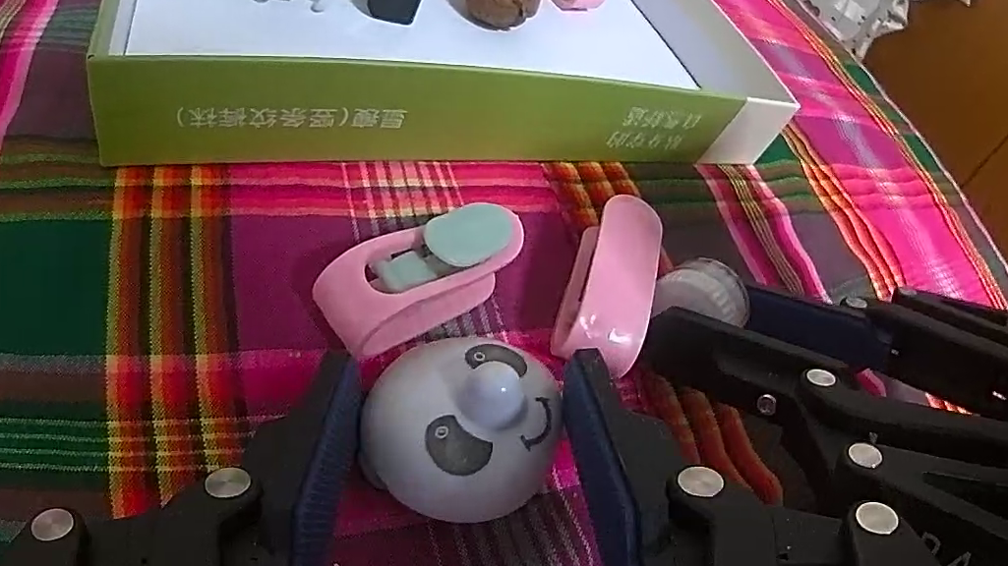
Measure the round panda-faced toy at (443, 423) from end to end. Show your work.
Actual size ~ 3.8 cm
Endpoints: (364, 402), (553, 454)
Size in pixels = sqrt((553 - 364)**2 + (454 - 402)**2) = 196 px
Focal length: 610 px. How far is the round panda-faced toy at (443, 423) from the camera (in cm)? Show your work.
Distance from the camera = focal length * actual size / size in pixels = 610 * 3.8 / 196 = 11.8 cm
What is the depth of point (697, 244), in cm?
19.3
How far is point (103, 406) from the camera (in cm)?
10.5
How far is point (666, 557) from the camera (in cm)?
6.7
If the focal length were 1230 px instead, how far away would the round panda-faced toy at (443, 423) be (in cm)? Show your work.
Distance from the camera = focal length * actual size / size in pixels = 1230 * 3.8 / 196 = 23.8 cm
